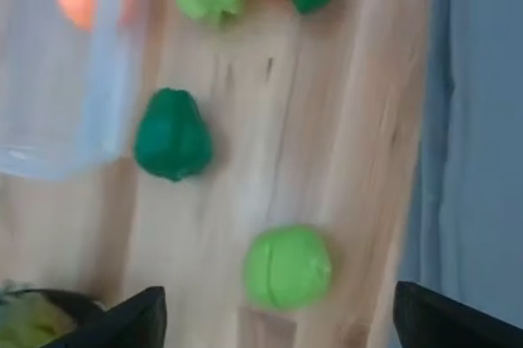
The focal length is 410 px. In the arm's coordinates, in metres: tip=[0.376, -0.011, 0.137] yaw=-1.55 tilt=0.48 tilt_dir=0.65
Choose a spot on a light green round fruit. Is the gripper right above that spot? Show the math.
Light green round fruit: at (287, 266)
Going straight down, the gripper lands at: (323, 273)
Offset right in the picture ≈ -0.019 m
Offset up in the picture ≈ 0.004 m
Picture right, in the arm's axes = (cos(yaw), sin(yaw)) = (cos(-1.55), sin(-1.55)) = (0.021, -1.000)
Picture up, in the arm's axes = (-sin(yaw), cos(yaw)) = (1.000, 0.021)
Move = offset right × picture right + offset up × picture up = -0.019 × (0.021, -1.000) + 0.004 × (1.000, 0.021) = (0.004, 0.019) m
Target = tip + move = (0.376, -0.011) + (0.004, 0.019) = (0.380, 0.008) m
Length of the move = √(0.004² + 0.019²) = 0.019 m
Lined up (within 0.02 m)? 0.019 < 0.02, so yes
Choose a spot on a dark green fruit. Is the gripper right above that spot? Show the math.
Dark green fruit: at (171, 134)
Going straight down, the gripper lands at: (323, 273)
Offset right in the picture ≈ -0.085 m
Offset up in the picture ≈ 0.080 m
Picture right, in the arm's axes = (cos(yaw), sin(yaw)) = (cos(-1.55), sin(-1.55)) = (0.021, -1.000)
Picture up, in the arm's axes = (-sin(yaw), cos(yaw)) = (1.000, 0.021)
Move = offset right × picture right + offset up × picture up = -0.085 × (0.021, -1.000) + 0.080 × (1.000, 0.021) = (0.078, 0.087) m
Target = tip + move = (0.376, -0.011) + (0.078, 0.087) = (0.454, 0.076) m
Length of the move = √(0.078² + 0.087²) = 0.117 m
Lined up (within 0.02 m)? 0.117 ≥ 0.02, so no
